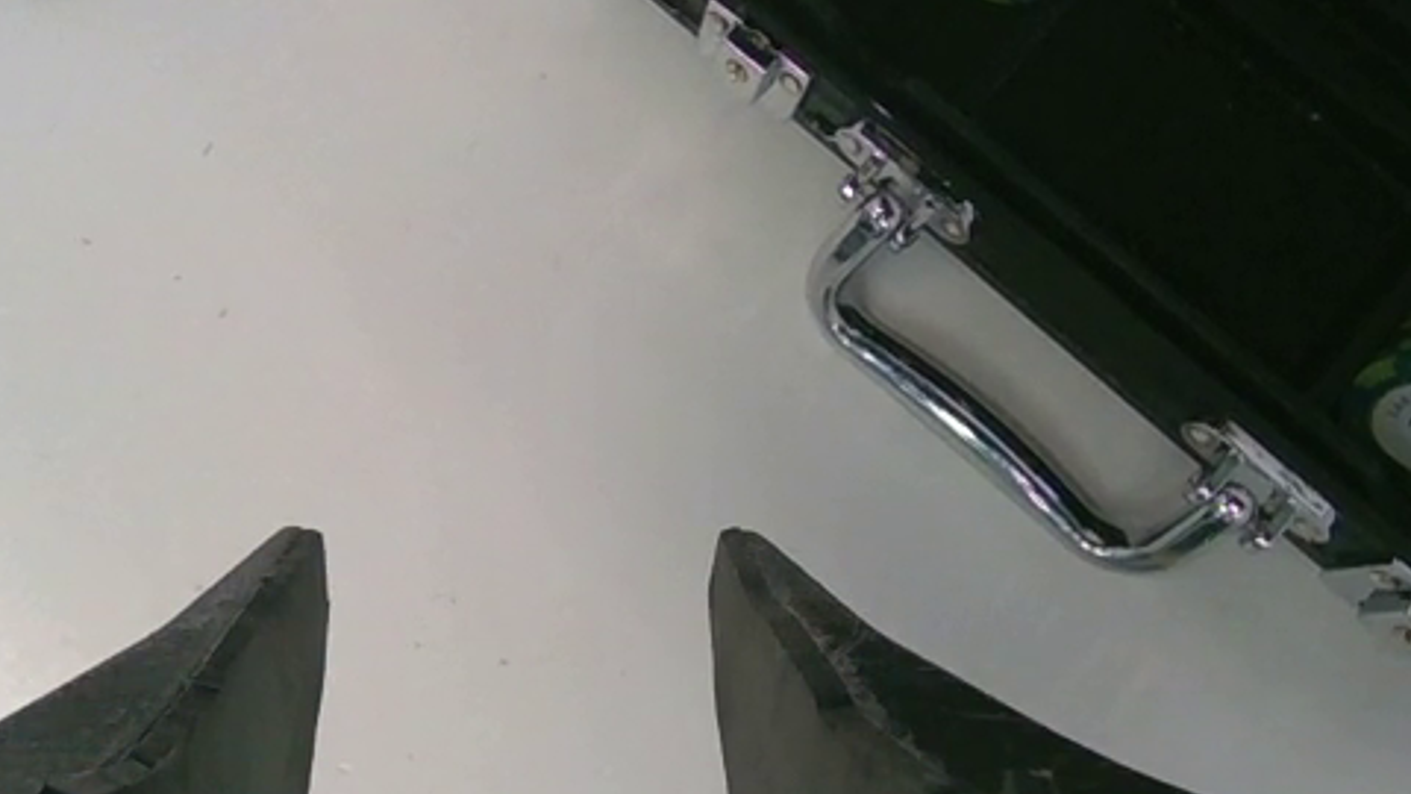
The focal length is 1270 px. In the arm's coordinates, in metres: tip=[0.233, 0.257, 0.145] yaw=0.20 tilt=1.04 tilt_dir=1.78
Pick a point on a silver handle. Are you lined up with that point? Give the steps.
Silver handle: pixel (900, 204)
Spot straight below the gripper: (533, 572)
Offset right in the picture ≈ 0.078 m
Offset up in the picture ≈ 0.077 m
Picture right, in the arm's axes = (cos(yaw), sin(yaw)) = (cos(0.20), sin(0.20)) = (0.980, 0.199)
Picture up, in the arm's axes = (-sin(yaw), cos(yaw)) = (-0.199, 0.980)
Move = offset right · picture right + offset up · picture up = 0.078 · (0.980, 0.199) + 0.077 · (-0.199, 0.980) = (0.061, 0.091) m
Goal = tip + move = (0.233, 0.257) + (0.061, 0.091) = (0.294, 0.348) m
Length of the move = √(0.061² + 0.091²) = 0.110 m
Lined up (within 0.02 m)? 0.110 ≥ 0.02, so no
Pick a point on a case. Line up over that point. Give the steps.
Case: pixel (1212, 145)
Spot straight below the gripper: (533, 572)
Offset right in the picture ≈ 0.159 m
Offset up in the picture ≈ 0.099 m
Picture right, in the arm's axes = (cos(yaw), sin(yaw)) = (cos(0.20), sin(0.20)) = (0.980, 0.199)
Picture up, in the arm's axes = (-sin(yaw), cos(yaw)) = (-0.199, 0.980)
Move = offset right · picture right + offset up · picture up = 0.159 · (0.980, 0.199) + 0.099 · (-0.199, 0.980) = (0.136, 0.129) m
Goal = tip + move = (0.233, 0.257) + (0.136, 0.129) = (0.369, 0.386) m
Length of the move = √(0.136² + 0.129²) = 0.187 m
Lined up to begin with (within 0.02 m)? 0.187 ≥ 0.02, so no
